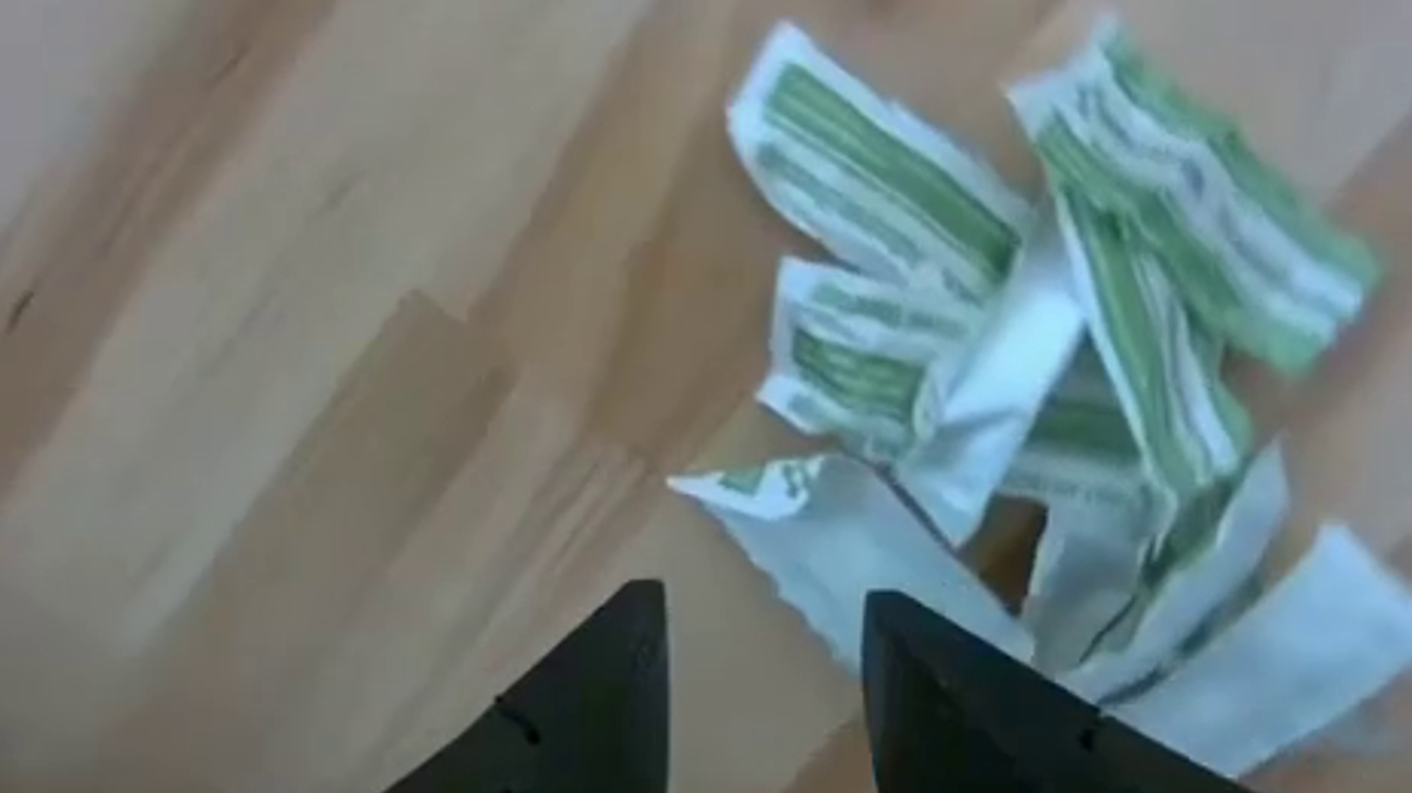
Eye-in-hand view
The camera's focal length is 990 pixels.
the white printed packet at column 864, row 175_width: 0.8 in
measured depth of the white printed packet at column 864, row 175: 4.9 in
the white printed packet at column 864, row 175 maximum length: 1.6 in
